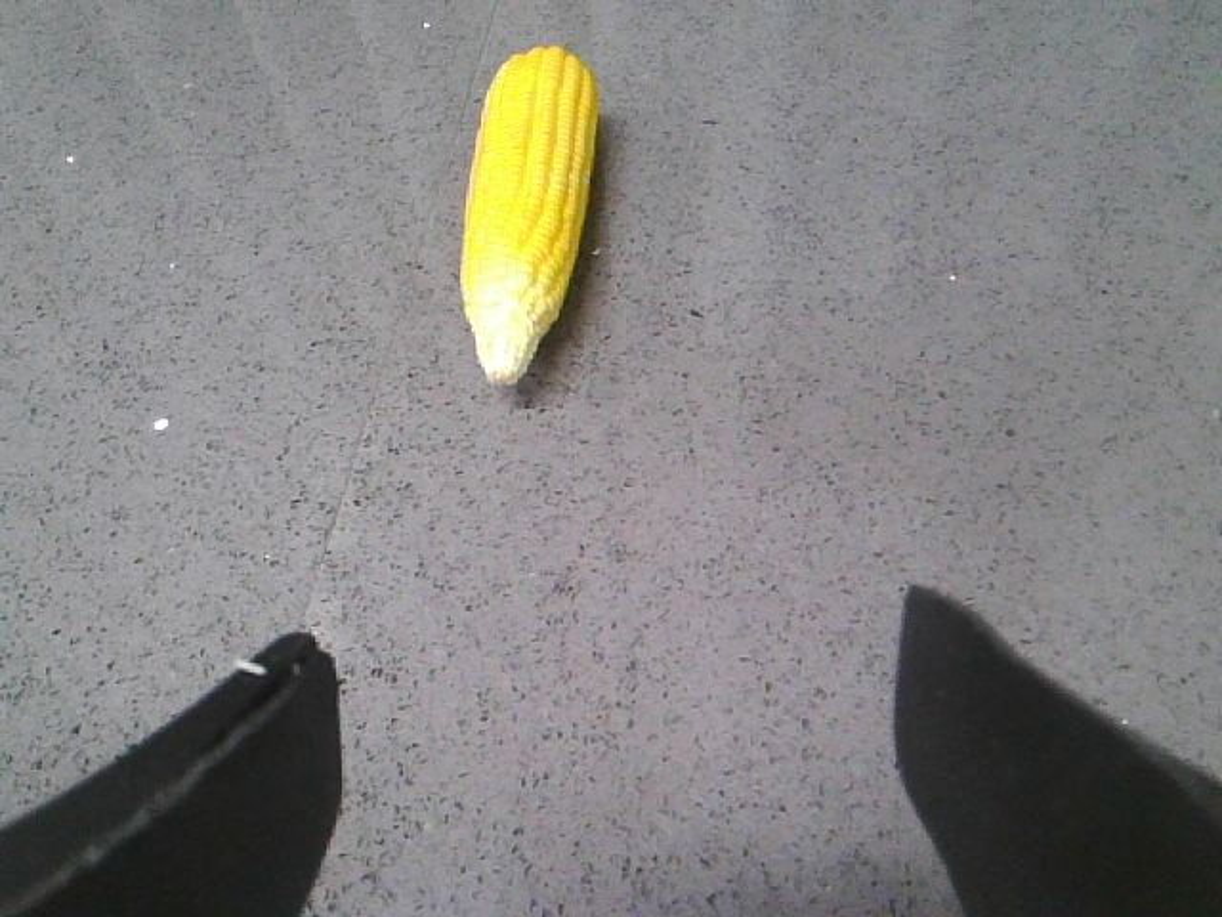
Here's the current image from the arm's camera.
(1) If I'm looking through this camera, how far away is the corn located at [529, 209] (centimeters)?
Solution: 36.3 cm
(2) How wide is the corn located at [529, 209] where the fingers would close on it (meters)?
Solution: 0.048 m
